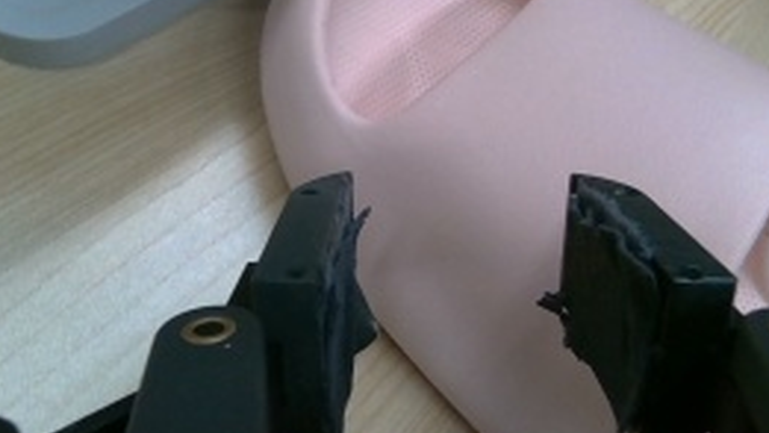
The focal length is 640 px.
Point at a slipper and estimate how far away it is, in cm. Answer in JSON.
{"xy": [472, 78], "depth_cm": 13.8}
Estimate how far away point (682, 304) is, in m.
0.07
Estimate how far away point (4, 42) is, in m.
0.16
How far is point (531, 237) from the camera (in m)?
0.13
